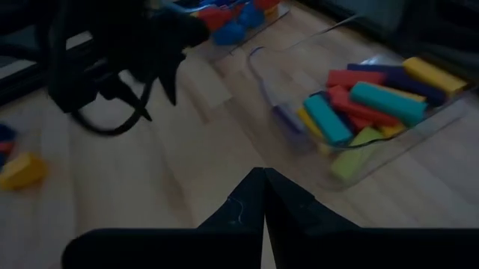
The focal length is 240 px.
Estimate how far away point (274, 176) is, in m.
0.094
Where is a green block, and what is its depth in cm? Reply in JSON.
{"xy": [349, 161], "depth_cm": 26.9}
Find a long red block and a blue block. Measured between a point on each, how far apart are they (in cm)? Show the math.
Long red block: at (360, 111), depth ≈ 29.4 cm
Blue block: at (400, 107), depth ≈ 27.0 cm
Gap in the image plane ≈ 3.3 cm
Depth gap = 29.4 - 27.0 = 2.4 cm
Straight-line distance = √(gap in the image plane² + depth gap²) = √(3.3² + 2.4²) = 4.1 cm
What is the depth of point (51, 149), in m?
0.404
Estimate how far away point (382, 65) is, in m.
0.341
